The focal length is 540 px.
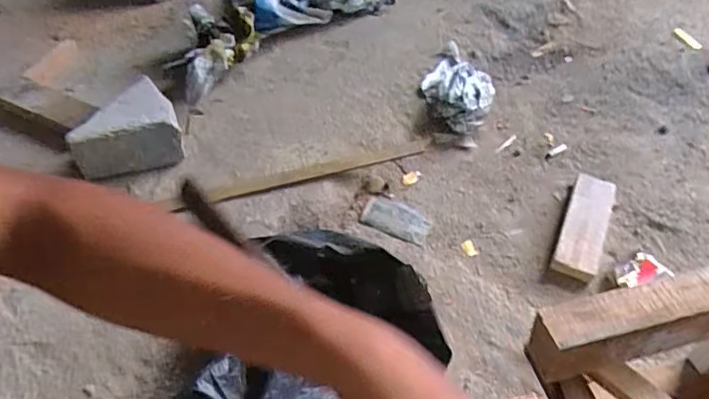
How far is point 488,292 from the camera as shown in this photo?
63.6 cm

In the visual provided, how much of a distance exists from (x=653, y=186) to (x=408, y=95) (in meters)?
0.359

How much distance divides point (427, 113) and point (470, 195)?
142 mm

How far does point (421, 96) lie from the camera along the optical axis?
31.90 inches

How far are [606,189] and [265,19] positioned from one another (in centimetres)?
59.0

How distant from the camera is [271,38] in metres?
0.902

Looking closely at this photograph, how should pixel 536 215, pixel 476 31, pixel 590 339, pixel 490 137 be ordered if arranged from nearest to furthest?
pixel 590 339 → pixel 536 215 → pixel 490 137 → pixel 476 31

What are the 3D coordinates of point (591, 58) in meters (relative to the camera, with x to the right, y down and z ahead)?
(0.401, -0.238, 0.918)

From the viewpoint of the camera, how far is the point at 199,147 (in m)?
0.744

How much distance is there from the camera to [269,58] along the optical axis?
0.877 metres

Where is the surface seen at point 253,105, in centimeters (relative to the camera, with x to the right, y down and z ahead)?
(-15.0, -13.8, 79.8)

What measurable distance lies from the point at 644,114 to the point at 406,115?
0.369m

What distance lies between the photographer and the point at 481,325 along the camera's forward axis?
60.6cm

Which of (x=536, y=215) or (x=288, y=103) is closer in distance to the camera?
(x=536, y=215)

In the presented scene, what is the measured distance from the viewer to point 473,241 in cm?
68.8

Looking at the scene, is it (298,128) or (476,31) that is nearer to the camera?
(298,128)

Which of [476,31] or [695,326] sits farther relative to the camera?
[476,31]

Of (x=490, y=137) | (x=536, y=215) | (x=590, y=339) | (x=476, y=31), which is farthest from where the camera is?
(x=476, y=31)

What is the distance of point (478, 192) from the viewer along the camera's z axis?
73.6 cm

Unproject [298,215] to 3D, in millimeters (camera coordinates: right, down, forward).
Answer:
(-71, 20, 686)

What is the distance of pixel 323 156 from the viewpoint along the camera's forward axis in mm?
743

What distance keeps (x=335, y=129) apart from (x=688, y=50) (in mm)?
635

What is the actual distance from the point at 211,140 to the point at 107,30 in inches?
14.37
